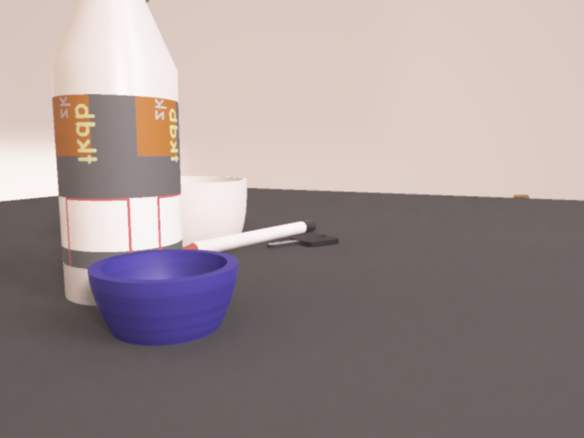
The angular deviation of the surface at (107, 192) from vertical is 0°.
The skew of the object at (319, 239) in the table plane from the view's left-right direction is 36°.
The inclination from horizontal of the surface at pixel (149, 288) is 85°.
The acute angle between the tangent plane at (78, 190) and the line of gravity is 0°.
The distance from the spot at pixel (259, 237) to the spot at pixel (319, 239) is 4.0 cm.
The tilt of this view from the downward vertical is 82°.
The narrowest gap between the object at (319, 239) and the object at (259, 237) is 0.8 cm.
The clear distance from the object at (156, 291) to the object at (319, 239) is 11.3 cm.
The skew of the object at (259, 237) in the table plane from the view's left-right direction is 53°.
